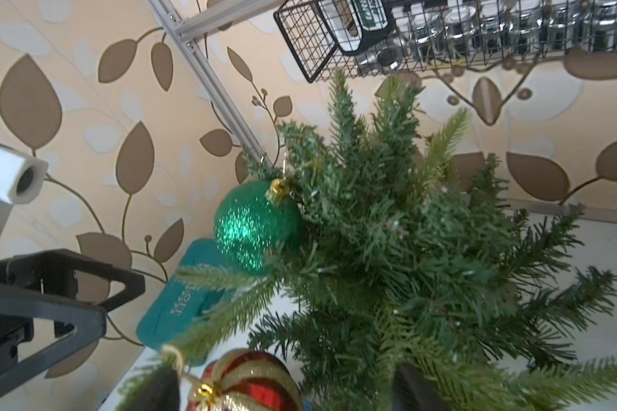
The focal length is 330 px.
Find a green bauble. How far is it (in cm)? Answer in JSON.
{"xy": [256, 217], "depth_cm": 19.0}
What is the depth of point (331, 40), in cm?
40.2
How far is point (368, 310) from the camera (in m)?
0.227
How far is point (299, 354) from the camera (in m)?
0.252
